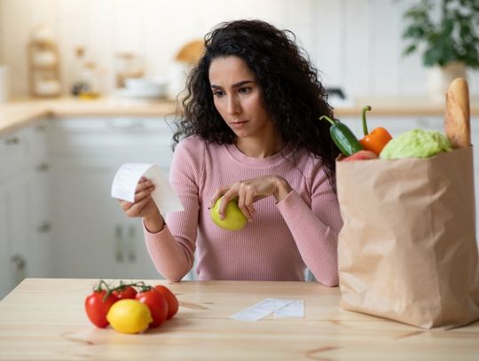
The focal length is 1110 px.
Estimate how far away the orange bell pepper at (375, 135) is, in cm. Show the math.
Edges: (362, 108), (386, 144)
True span ~ 7.8 cm
Apparent span = sqrt((386 - 362)**2 + (144 - 108)**2) = 43 px
Depth = focal length * true span / apparent span = 1110 * 7.8 / 43 = 201.3 cm
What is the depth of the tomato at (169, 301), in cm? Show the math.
Edges: (160, 284), (173, 317)
True span ~ 6.3 cm
Apparent span = sqrt((173 - 160)**2 + (317 - 284)**2) = 35 px
Depth = focal length * true span / apparent span = 1110 * 6.3 / 35 = 199.8 cm
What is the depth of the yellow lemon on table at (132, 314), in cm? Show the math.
Edges: (106, 317), (151, 317)
True span ~ 7.8 cm
Apparent span = 151 - 106 = 45 px
Depth = focal length * true span / apparent span = 1110 * 7.8 / 45 = 192.4 cm
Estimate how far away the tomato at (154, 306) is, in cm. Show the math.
Edges: (143, 290), (160, 325)
True span ~ 6.9 cm
Apparent span = sqrt((160 - 143)**2 + (325 - 290)**2) = 39 px
Depth = focal length * true span / apparent span = 1110 * 6.9 / 39 = 196.4 cm
